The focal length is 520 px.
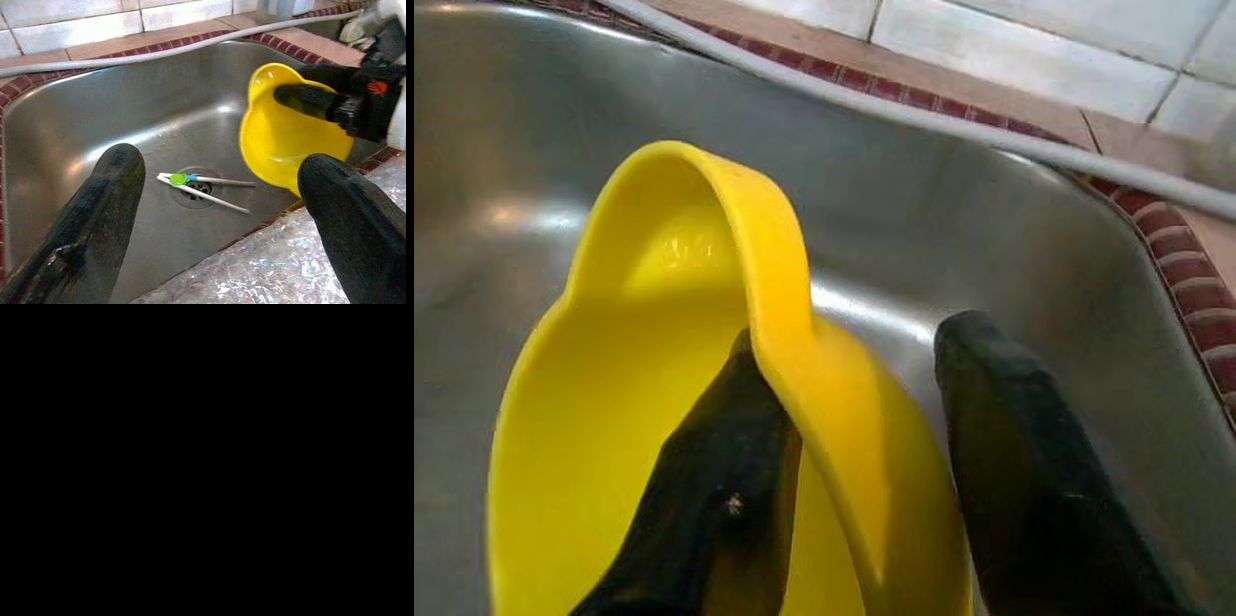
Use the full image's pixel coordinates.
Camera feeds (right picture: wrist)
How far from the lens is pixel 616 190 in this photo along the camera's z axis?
3.86 inches

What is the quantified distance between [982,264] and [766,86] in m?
0.157

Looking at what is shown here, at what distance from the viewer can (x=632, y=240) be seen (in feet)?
0.361

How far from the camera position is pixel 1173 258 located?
0.224 metres

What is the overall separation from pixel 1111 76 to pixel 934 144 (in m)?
0.141

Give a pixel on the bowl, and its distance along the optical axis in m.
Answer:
[607, 424], 0.130 m

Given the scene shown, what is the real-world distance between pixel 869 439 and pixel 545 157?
336 mm

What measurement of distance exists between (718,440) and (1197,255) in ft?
0.809

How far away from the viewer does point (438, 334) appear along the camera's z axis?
0.290 metres

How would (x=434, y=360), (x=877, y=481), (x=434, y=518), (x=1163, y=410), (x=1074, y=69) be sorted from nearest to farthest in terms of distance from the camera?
(x=877, y=481)
(x=1163, y=410)
(x=434, y=518)
(x=434, y=360)
(x=1074, y=69)

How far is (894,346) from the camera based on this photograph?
347mm

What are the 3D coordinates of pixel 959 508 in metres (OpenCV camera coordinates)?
(0.021, 0.032, 0.079)

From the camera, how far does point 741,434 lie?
0.202 feet

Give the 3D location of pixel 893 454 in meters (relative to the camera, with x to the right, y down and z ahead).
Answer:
(0.010, 0.021, 0.071)

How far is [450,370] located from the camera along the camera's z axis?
27.7 cm

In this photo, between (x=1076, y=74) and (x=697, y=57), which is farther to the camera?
(x=1076, y=74)

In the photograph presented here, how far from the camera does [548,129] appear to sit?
1.040 ft
